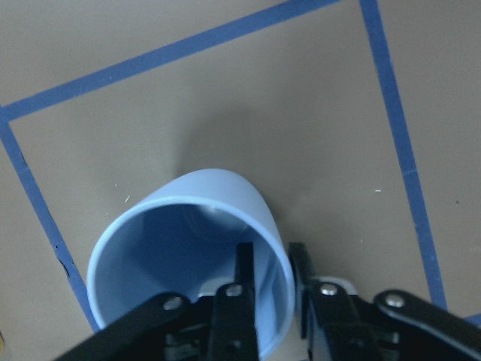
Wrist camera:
Which way is the cup, left or right of the gripper jaws?

Left.

How far does the TCP still need to travel forward to reach the level of the cup in centimeters?

Roughly 5.7 centimeters ahead of the tips.

